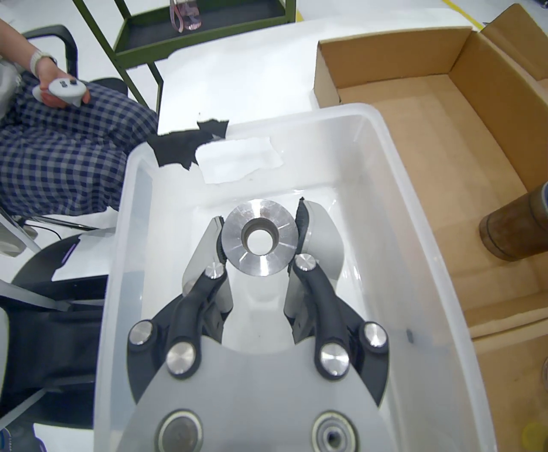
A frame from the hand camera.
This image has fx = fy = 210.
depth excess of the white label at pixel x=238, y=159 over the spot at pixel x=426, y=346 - 7.3 cm
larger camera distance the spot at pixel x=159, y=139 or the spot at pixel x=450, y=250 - the spot at pixel x=450, y=250
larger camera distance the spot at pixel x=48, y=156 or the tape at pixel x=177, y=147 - the spot at pixel x=48, y=156
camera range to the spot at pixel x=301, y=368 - 5.5 cm
